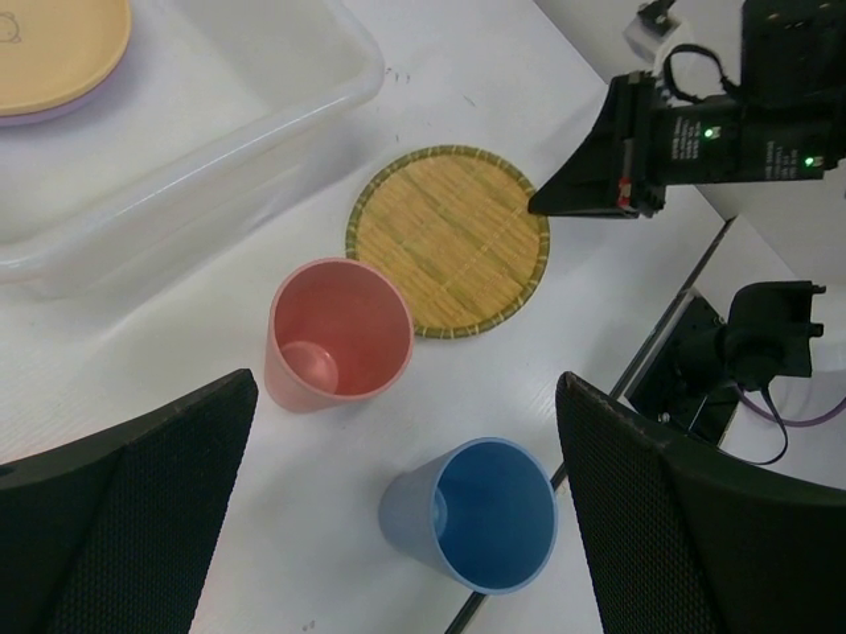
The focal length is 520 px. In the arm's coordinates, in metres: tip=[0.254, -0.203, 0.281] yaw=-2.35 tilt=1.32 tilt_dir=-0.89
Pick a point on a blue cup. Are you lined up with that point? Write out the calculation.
Blue cup: pixel (473, 514)
Going straight down, the gripper lands at: (271, 480)
Gap right in the picture: about 0.143 m
Gap up in the picture: about -0.021 m
Picture right, in the arm's axes = (cos(yaw), sin(yaw)) = (cos(-2.35), sin(-2.35)) = (-0.703, -0.711)
Picture up, in the arm's axes = (-sin(yaw), cos(yaw)) = (0.711, -0.703)
Move = gap right * picture right + gap up * picture up = 0.143 * (-0.703, -0.711) + (-0.021) * (0.711, -0.703) = (-0.115, -0.087) m
Goal = tip + move = (0.254, -0.203) + (-0.115, -0.087) = (0.139, -0.290) m
Length of the move = sqrt((-0.115)^2 + (-0.087)^2) = 0.144 m
Lined up (within 0.02 m)? 0.144 >= 0.02, so no
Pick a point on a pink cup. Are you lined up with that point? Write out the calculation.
Pink cup: pixel (341, 329)
Going straight down, the gripper lands at: (271, 480)
Gap right in the picture: about 0.032 m
Gap up in the picture: about 0.107 m
Picture right, in the arm's axes = (cos(yaw), sin(yaw)) = (cos(-2.35), sin(-2.35)) = (-0.703, -0.711)
Picture up, in the arm's axes = (-sin(yaw), cos(yaw)) = (0.711, -0.703)
Move = gap right * picture right + gap up * picture up = 0.032 * (-0.703, -0.711) + 0.107 * (0.711, -0.703) = (0.054, -0.098) m
Goal = tip + move = (0.254, -0.203) + (0.054, -0.098) = (0.308, -0.301) m
Length of the move = sqrt(0.054^2 + (-0.098)^2) = 0.112 m
Lined up (within 0.02 m)? 0.112 >= 0.02, so no
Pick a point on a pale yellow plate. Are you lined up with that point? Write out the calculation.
Pale yellow plate: pixel (62, 46)
Going straight down, the gripper lands at: (271, 480)
Gap right in the picture: about -0.202 m
Gap up in the picture: about 0.312 m
Picture right, in the arm's axes = (cos(yaw), sin(yaw)) = (cos(-2.35), sin(-2.35)) = (-0.703, -0.711)
Picture up, in the arm's axes = (-sin(yaw), cos(yaw)) = (0.711, -0.703)
Move = gap right * picture right + gap up * picture up = -0.202 * (-0.703, -0.711) + 0.312 * (0.711, -0.703) = (0.364, -0.076) m
Goal = tip + move = (0.254, -0.203) + (0.364, -0.076) = (0.618, -0.279) m
Length of the move = sqrt(0.364^2 + (-0.076)^2) = 0.372 m
Lined up (within 0.02 m)? 0.372 >= 0.02, so no
